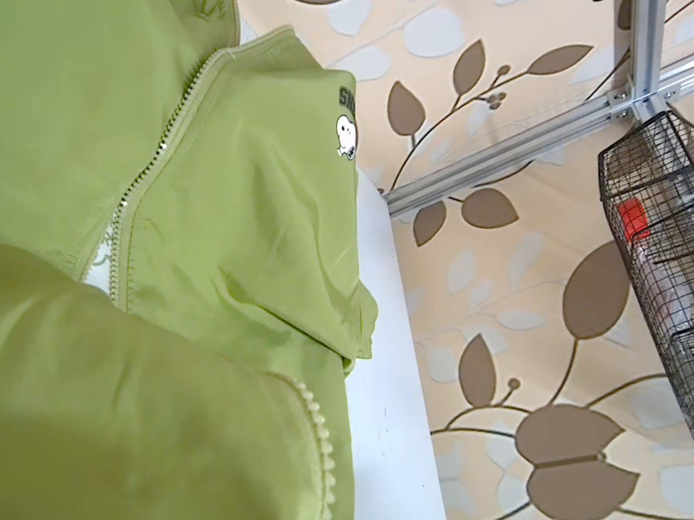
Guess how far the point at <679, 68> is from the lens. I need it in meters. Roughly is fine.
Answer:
0.80 m
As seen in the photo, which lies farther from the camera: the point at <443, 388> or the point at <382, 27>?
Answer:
the point at <443, 388>
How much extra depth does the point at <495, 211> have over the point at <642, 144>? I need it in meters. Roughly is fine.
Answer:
0.12 m
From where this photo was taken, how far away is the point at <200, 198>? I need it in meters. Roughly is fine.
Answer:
0.31 m
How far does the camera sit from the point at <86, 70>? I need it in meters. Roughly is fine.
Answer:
0.24 m
